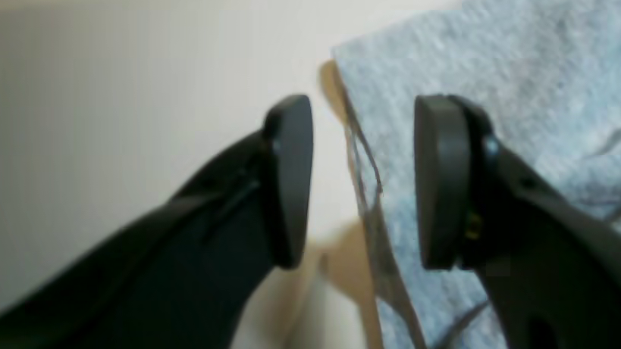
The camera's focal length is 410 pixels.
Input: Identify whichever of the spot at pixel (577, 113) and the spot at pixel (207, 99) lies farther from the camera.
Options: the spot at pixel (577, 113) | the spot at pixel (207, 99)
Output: the spot at pixel (207, 99)
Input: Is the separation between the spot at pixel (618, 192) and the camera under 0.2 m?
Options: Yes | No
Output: Yes
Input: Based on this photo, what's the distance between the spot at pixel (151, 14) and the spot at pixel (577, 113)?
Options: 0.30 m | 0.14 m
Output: 0.30 m
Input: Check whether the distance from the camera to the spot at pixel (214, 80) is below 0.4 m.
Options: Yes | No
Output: Yes
